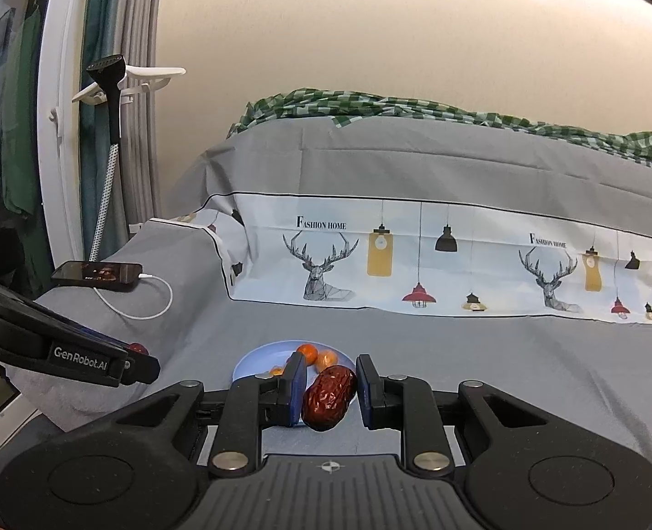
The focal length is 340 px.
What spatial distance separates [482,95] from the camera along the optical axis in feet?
2.907

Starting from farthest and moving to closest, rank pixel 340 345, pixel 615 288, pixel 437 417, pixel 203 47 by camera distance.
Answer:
pixel 203 47, pixel 615 288, pixel 340 345, pixel 437 417

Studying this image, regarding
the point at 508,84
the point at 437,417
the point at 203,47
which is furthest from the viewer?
the point at 203,47

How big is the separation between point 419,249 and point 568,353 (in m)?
0.445

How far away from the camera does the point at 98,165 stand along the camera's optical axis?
88.4cm

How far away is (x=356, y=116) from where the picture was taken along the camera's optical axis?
2.880 feet

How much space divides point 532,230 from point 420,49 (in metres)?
0.637

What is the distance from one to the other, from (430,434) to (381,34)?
1130mm

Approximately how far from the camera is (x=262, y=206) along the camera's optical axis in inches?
34.90

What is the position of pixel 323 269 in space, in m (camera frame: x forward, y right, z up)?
(0.868, -0.006, -0.012)

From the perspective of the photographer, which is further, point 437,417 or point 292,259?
point 292,259

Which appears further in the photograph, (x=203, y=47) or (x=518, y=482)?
(x=203, y=47)

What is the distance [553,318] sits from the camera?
695mm

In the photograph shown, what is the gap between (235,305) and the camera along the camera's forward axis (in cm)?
77.2

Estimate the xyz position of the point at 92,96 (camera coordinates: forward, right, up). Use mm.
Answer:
(769, -708, 524)

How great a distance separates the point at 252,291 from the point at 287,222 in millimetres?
201

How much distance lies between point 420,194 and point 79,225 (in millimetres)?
1146

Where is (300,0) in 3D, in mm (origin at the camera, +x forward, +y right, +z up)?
(890, -89, 888)

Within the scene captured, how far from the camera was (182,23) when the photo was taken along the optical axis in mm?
966

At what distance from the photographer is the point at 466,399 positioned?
0.268ft

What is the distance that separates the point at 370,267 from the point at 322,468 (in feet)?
2.656

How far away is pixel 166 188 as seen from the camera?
119.4 centimetres

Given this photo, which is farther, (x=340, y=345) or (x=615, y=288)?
(x=615, y=288)
